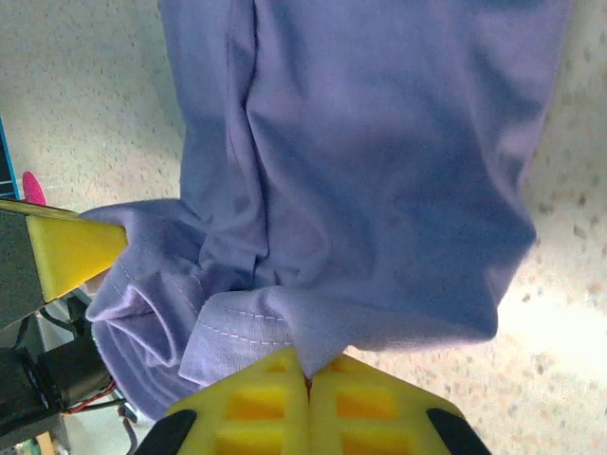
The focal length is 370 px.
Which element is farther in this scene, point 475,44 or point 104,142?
point 104,142

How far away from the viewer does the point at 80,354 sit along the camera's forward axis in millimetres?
392

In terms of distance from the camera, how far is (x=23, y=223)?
0.138 m

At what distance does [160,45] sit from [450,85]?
186mm

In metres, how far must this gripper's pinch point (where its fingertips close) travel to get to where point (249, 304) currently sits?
0.026

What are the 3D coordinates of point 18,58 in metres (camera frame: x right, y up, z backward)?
(-0.302, 0.183, -0.388)

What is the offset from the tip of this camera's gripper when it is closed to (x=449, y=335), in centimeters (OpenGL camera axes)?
(5.0, -0.2, -3.9)

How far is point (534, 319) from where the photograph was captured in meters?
0.133

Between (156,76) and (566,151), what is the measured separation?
0.756 ft

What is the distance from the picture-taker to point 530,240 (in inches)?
4.86

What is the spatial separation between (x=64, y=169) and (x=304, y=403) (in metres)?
0.422

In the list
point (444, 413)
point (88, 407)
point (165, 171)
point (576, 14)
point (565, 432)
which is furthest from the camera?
point (88, 407)

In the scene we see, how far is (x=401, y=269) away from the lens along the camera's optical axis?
145 millimetres

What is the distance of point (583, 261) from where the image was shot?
11.9 centimetres

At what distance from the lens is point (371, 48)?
13.9 centimetres

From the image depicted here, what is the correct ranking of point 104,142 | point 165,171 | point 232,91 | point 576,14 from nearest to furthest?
point 576,14 < point 232,91 < point 165,171 < point 104,142

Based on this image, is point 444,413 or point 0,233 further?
point 0,233

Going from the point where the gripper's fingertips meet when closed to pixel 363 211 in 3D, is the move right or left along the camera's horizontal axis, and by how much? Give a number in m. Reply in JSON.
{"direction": "right", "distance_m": 0.023}

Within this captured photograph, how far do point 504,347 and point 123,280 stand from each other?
15.2 centimetres

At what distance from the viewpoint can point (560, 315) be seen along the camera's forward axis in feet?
0.416

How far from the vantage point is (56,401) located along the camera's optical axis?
364 millimetres

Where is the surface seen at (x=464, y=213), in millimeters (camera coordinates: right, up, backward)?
(56, 6, -131)

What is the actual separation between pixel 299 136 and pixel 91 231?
0.099m

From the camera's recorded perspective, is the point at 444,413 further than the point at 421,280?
No

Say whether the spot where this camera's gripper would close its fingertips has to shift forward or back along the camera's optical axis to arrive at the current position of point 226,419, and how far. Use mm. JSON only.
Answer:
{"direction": "back", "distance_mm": 32}

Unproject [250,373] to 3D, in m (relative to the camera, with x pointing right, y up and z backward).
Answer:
(-0.011, -0.029, -0.077)

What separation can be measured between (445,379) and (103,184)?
1.043 ft
